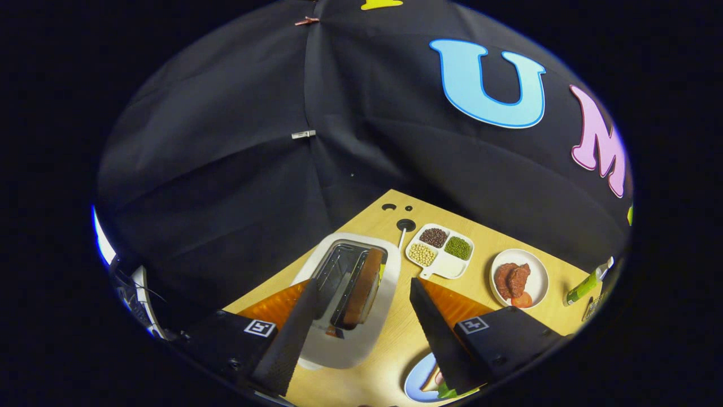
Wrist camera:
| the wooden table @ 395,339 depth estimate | 10.0 in |
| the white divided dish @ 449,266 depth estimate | 14.8 in |
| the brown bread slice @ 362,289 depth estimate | 5.9 in |
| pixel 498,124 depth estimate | 13.3 in |
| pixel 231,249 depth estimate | 22.5 in |
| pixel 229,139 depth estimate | 16.5 in |
